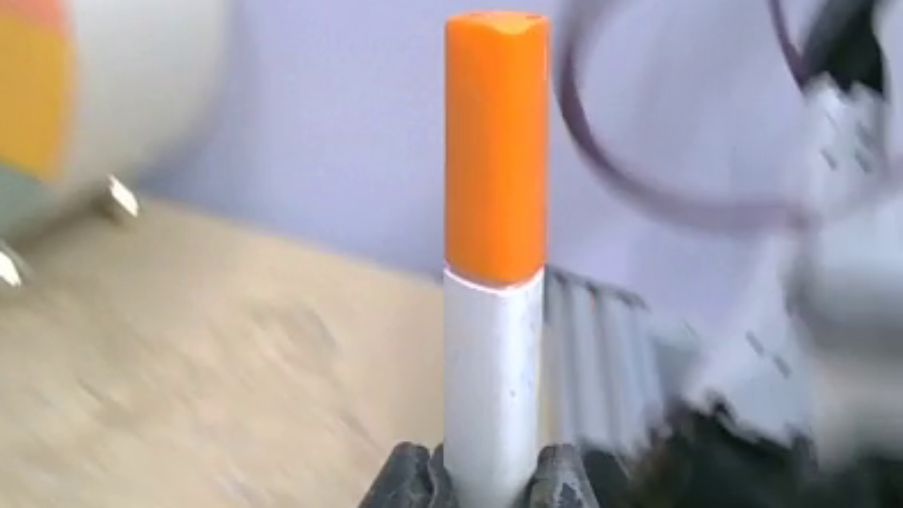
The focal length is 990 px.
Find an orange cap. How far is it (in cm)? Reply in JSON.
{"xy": [497, 40], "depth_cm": 10.4}
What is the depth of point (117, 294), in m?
0.638
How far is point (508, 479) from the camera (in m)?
0.127
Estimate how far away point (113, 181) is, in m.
0.626
